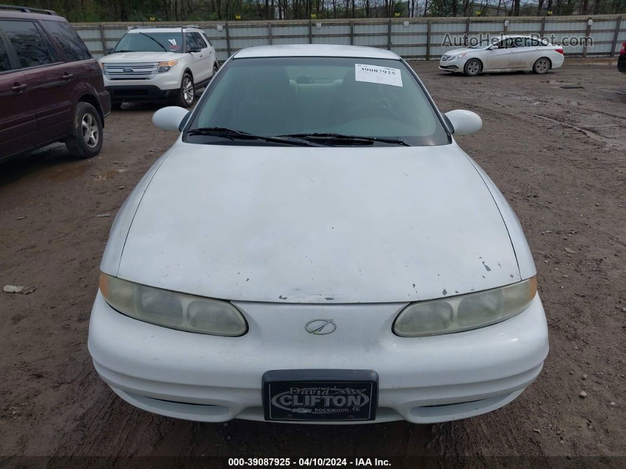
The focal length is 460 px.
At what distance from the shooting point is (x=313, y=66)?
9.89 feet

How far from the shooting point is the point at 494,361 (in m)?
1.56

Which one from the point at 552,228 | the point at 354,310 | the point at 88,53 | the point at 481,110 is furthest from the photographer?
the point at 481,110

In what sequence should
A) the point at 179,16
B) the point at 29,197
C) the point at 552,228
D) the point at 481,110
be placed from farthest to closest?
the point at 179,16
the point at 481,110
the point at 29,197
the point at 552,228

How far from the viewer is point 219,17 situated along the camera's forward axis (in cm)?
2962

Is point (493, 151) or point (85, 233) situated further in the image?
point (493, 151)

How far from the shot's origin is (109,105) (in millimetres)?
6645

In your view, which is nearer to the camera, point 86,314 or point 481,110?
point 86,314

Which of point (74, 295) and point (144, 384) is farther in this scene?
point (74, 295)

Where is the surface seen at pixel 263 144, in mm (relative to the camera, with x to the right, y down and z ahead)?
(-271, -488, 2502)

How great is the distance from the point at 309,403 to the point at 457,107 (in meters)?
9.53

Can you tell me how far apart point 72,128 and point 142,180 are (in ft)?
13.5

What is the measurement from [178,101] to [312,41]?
1275 centimetres

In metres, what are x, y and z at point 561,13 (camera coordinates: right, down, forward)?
(16.68, -14.80, 30.83)

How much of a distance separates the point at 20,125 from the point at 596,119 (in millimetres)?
9007

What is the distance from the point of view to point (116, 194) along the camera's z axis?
496 cm

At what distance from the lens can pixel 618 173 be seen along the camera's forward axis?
17.6 ft

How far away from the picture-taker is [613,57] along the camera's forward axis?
70.0ft

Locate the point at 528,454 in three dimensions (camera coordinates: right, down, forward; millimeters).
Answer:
(896, 915, 1910)

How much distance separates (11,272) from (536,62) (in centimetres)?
1751

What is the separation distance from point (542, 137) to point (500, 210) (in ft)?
20.3

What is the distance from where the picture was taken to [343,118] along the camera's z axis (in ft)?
8.84

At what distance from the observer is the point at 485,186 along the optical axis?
2164 mm
